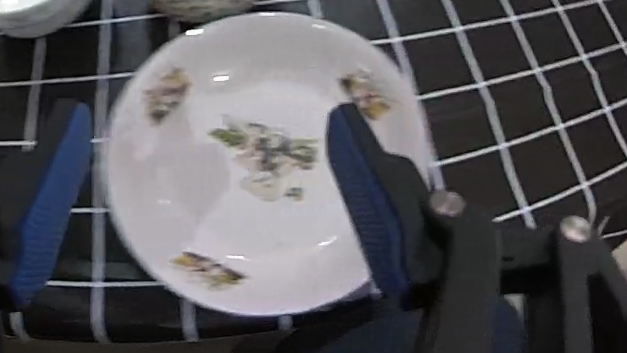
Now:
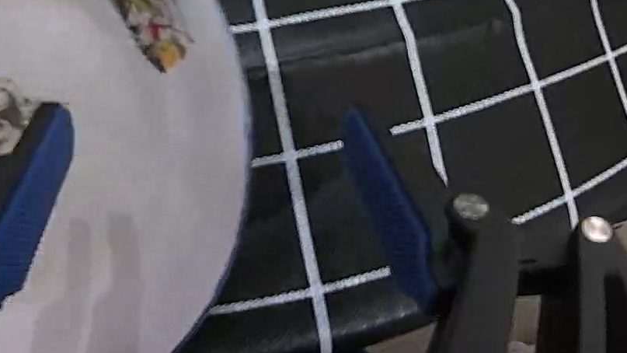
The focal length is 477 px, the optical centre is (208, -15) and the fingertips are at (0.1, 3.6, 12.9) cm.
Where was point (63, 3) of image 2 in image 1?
[305, 86]
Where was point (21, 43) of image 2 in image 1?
[281, 108]
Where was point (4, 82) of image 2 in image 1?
[277, 130]
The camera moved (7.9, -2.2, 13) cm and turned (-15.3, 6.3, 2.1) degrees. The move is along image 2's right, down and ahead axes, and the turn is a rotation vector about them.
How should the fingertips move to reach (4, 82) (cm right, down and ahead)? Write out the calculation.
Same point in image 1: (277, 130)
Lens distortion: too large to triangulate
Estimated depth ≈ 14.7 cm
Right of the camera ≈ -6.8 cm
Down from the camera ≈ 3.2 cm
Offset = (right, down, depth) - fingertips = (-6.8, 3.2, 14.7) - (0.1, 3.6, 12.9) = (-6.9, -0.4, 1.8) cm
If I closed now, would that point be between the fingertips? no
